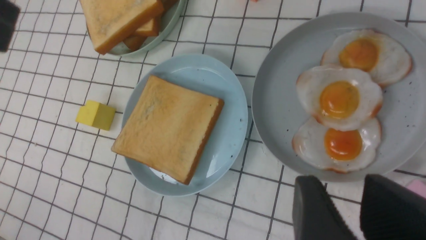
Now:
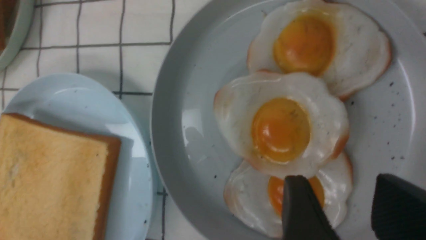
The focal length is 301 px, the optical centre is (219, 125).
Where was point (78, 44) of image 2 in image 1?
[205, 42]
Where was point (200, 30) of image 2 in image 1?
[295, 39]
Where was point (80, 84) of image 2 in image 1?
[204, 64]
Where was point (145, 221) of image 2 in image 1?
[231, 156]
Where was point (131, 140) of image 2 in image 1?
[231, 103]
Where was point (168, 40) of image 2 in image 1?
[269, 45]
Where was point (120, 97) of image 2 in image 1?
[229, 76]
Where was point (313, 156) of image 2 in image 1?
[359, 115]
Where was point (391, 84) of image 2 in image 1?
[410, 83]
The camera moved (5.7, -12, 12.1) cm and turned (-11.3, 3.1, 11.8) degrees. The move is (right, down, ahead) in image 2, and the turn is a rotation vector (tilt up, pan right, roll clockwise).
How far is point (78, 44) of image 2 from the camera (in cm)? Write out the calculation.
Match in image 1: (205, 42)
Lens distortion: small
Without the rotation = (205, 42) rotated by (11.3, -3.1, -11.8) degrees = (162, -20)
Shift in x = 162 - 78 = 84 px
Pixels from centre = 162 - 219 = -57 px
Depth = (focal length · move right - pixels from centre · move ahead) / shift = (301 · 5.7 - (-57) · 12.1) / 84 = (1715.7 - (-689.7)) / 84 = 2405.4 / 84 = 28.6 cm
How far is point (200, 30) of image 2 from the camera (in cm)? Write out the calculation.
Match in image 1: (295, 39)
Lens distortion: small
Without the rotation = (295, 39) rotated by (11.3, -3.1, -11.8) degrees = (257, -42)
Shift in y = -42 - 30 = -72 px
Pixels from centre = -42 - 125 = -167 px
Depth = (focal length · move down - pixels from centre · move ahead) / shift = (301 · (-12) - (-167) · 12.1) / (-72) = (-3612 - (-2020.7)) / (-72) = -1591.3 / (-72) = 22.1 cm
